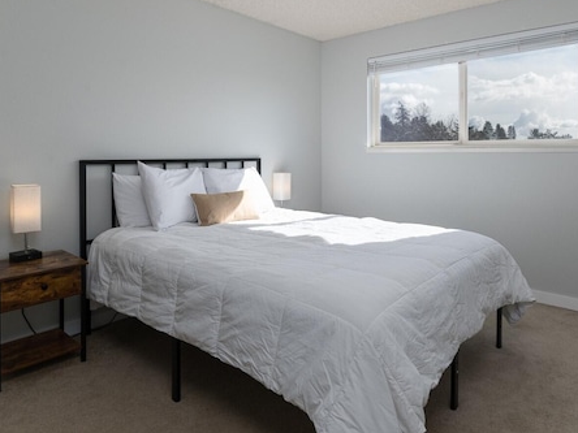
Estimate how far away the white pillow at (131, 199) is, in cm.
287.3
